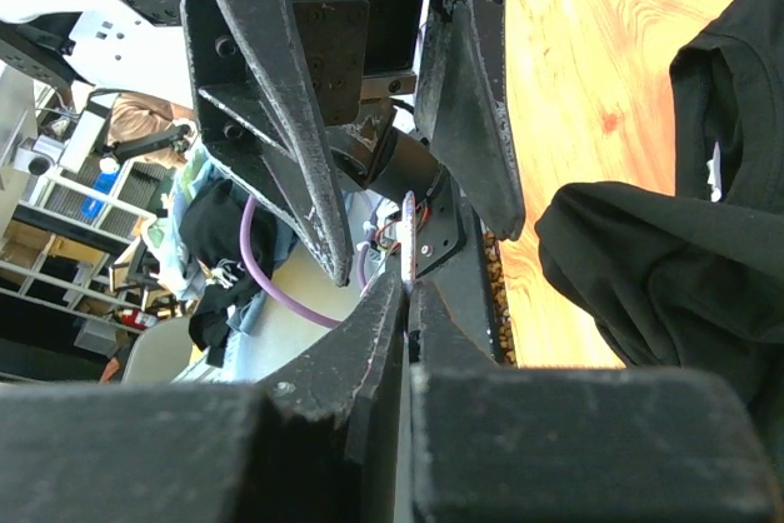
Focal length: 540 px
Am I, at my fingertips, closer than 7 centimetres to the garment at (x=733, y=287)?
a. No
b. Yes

a. No

